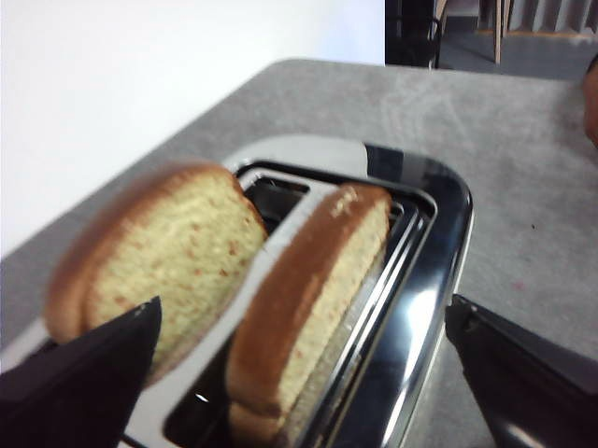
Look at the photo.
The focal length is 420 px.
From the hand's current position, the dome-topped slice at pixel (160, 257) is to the left.
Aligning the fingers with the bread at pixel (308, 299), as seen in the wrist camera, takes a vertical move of 0.2cm up.
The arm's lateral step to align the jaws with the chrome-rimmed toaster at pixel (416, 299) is 4.6cm right.
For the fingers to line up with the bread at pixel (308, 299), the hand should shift 0.1cm right.
